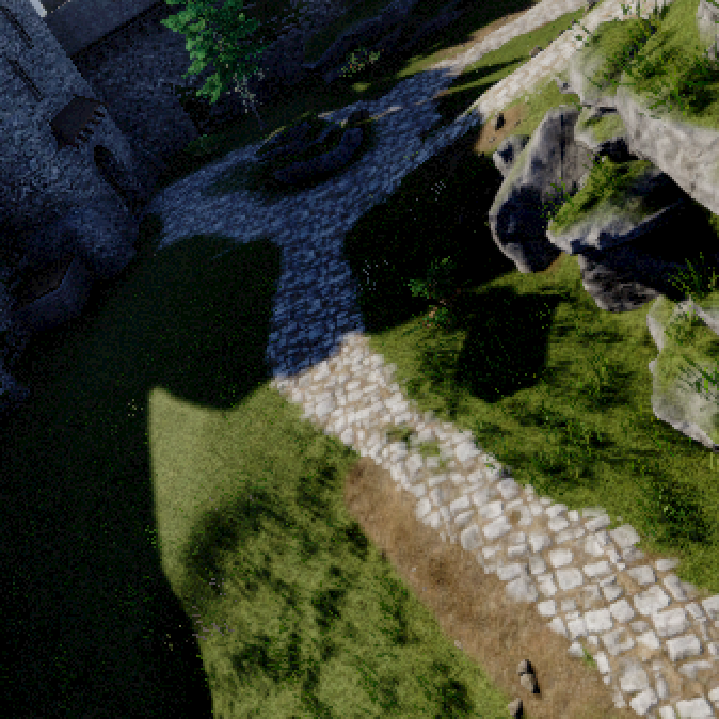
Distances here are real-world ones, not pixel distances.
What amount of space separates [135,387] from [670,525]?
1518 cm

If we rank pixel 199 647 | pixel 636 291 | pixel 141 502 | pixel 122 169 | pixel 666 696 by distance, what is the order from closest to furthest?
pixel 666 696 < pixel 636 291 < pixel 199 647 < pixel 141 502 < pixel 122 169

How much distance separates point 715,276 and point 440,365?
535 cm

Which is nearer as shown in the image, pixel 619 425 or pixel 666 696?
pixel 666 696

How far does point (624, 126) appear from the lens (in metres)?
12.3

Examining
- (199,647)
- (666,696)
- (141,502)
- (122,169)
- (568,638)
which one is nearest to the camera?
(666,696)

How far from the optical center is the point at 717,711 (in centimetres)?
911

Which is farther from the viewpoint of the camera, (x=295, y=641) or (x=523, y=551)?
(x=295, y=641)

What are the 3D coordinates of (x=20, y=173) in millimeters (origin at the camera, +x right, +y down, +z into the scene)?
(-14481, -7885, 26673)

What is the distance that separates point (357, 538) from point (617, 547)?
5.04 meters

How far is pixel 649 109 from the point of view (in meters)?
10.3

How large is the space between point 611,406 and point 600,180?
4028mm

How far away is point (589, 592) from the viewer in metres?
10.6

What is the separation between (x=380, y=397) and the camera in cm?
1528

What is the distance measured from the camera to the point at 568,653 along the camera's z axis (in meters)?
10.3

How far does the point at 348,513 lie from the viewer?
14.5 meters

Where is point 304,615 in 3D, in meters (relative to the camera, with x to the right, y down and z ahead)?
(-1.16, 4.70, 13.90)

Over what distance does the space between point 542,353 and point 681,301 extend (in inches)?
104

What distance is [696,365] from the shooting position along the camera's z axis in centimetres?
1150

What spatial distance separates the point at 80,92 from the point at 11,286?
38.6 ft

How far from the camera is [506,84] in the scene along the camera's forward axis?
719 inches

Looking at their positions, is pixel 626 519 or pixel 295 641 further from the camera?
pixel 295 641

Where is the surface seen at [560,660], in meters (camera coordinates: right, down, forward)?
(2.56, 3.86, 10.33)
